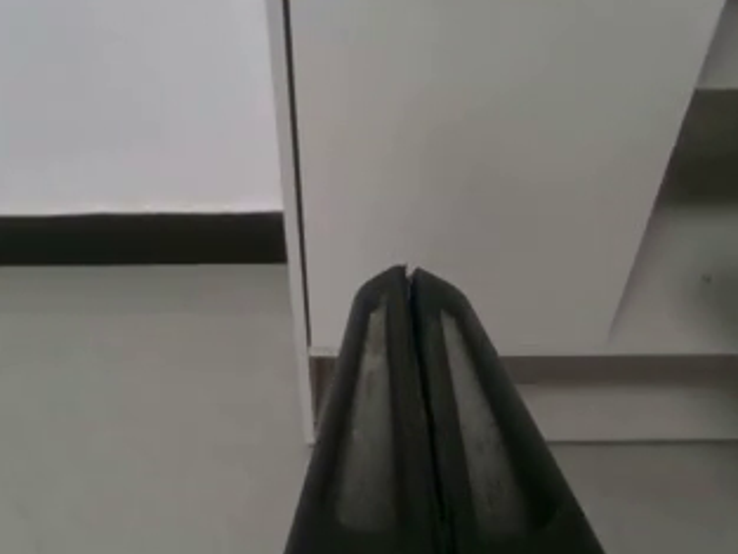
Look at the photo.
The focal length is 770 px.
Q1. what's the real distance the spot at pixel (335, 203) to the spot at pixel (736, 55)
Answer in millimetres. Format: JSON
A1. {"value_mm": 330}

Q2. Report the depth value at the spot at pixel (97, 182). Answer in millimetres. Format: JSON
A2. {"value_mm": 879}

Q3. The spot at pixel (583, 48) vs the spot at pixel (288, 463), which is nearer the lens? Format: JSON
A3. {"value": "spot at pixel (583, 48)"}

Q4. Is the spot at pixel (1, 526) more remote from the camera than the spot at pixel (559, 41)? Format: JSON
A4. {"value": true}

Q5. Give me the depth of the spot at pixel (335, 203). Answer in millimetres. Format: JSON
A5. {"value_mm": 570}

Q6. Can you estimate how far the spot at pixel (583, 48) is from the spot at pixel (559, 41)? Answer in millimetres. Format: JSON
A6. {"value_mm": 17}

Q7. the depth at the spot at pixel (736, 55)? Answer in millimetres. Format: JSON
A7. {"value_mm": 600}

